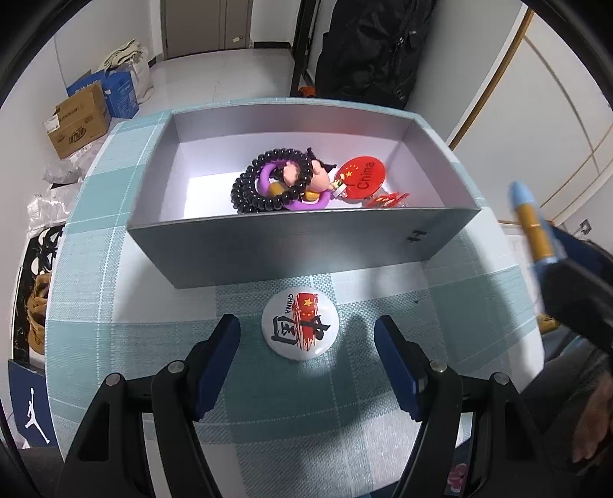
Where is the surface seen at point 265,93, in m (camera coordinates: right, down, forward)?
(-0.215, -0.898, 1.020)

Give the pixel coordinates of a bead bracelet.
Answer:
(264,184)

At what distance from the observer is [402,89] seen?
0.342 metres

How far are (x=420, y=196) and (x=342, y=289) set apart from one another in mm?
94

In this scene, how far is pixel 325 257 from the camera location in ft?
0.405

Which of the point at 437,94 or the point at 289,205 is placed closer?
the point at 289,205

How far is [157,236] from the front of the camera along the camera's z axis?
0.080 metres

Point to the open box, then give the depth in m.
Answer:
[303, 238], 0.101 m

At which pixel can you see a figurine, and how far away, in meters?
[317, 176], 0.148 meters

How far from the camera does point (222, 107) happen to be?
119 mm

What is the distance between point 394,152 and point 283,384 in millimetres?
193

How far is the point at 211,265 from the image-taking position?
0.110 metres

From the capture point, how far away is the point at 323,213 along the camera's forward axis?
0.289 feet

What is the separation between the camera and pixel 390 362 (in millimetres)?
88

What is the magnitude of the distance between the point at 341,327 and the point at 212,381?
8.0cm

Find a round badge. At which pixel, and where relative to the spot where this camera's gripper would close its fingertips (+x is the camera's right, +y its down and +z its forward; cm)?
(362, 174), offset (4.3, -10.0, 3.5)

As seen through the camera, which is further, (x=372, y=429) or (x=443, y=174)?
(x=443, y=174)

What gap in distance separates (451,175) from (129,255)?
224mm

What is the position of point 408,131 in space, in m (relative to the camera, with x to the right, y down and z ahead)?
(0.083, -0.105, 0.157)

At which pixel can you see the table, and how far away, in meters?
(127,307), 0.114 meters

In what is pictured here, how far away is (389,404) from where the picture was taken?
113mm

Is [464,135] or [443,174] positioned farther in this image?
[464,135]
